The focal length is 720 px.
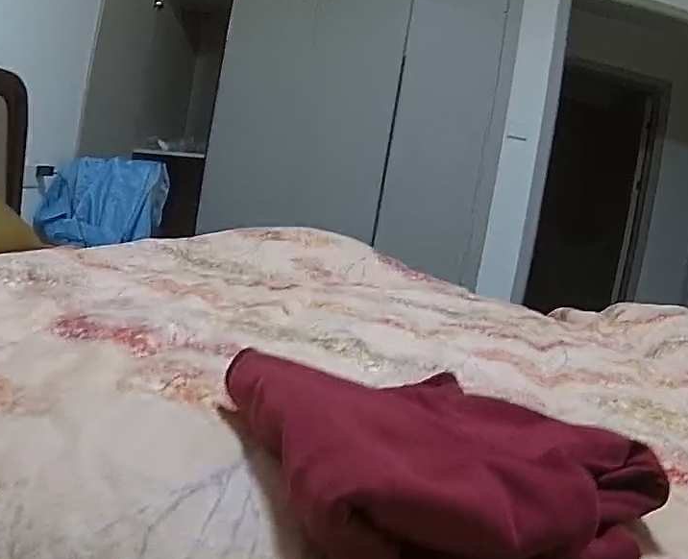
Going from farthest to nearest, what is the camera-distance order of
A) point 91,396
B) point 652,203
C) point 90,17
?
point 652,203 → point 90,17 → point 91,396

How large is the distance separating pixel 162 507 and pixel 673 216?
4515 millimetres

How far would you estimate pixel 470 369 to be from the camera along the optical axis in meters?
0.901

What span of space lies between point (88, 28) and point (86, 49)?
0.342 ft

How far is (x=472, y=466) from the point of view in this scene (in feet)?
1.259

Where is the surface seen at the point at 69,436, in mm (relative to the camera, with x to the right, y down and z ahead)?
(-175, 95, 423)

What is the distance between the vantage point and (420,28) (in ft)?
10.596

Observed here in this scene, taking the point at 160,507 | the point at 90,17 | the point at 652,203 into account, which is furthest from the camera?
the point at 652,203

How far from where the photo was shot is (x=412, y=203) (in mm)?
3269

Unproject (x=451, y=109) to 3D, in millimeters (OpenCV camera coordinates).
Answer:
(488, -804, 3227)

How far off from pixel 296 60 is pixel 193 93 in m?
1.000

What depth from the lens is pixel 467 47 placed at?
3204 mm

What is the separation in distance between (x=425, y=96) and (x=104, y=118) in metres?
1.497

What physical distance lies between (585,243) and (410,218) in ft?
6.643

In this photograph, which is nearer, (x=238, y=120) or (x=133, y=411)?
(x=133, y=411)

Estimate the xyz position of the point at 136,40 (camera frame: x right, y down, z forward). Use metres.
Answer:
(-1.011, -1.254, 3.388)

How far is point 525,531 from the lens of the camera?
34.9cm

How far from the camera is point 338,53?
3.284 meters

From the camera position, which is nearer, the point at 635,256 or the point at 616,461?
the point at 616,461

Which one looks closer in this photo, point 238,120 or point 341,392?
point 341,392

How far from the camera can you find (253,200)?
11.055ft

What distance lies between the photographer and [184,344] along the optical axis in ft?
2.489

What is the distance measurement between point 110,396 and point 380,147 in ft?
9.411
